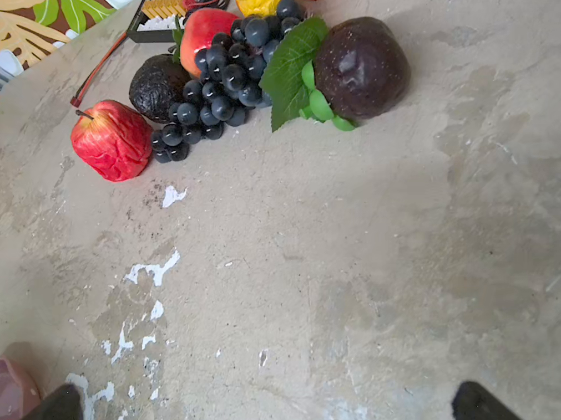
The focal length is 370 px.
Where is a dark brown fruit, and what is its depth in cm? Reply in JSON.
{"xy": [359, 62], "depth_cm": 21.8}
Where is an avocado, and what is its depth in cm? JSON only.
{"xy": [160, 80], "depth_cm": 34.1}
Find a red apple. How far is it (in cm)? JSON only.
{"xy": [111, 131], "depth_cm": 34.3}
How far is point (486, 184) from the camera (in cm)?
20.9
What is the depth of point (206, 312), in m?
0.28
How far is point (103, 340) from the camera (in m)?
0.34
